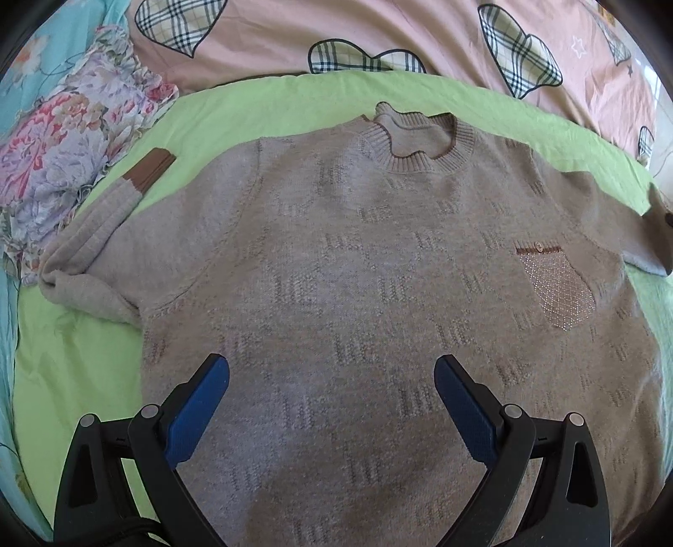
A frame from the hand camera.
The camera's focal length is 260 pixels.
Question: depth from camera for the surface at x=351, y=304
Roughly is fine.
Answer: 16 centimeters from the camera.

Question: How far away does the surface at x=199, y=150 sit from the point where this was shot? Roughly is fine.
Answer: Approximately 26 centimeters.

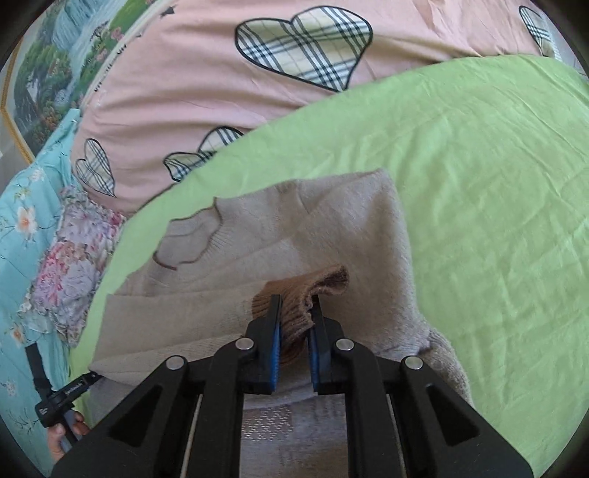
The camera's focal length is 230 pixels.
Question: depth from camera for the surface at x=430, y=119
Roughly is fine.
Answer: 20 centimeters from the camera.

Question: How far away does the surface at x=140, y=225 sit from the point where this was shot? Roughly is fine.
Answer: Approximately 44 centimeters.

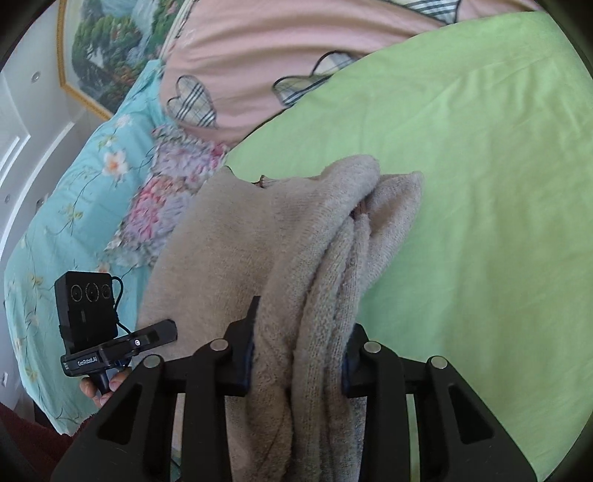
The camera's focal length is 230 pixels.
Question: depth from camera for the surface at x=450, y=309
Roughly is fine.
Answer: 12 centimeters from the camera.

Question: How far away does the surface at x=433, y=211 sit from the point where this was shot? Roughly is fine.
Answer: Approximately 15 centimeters.

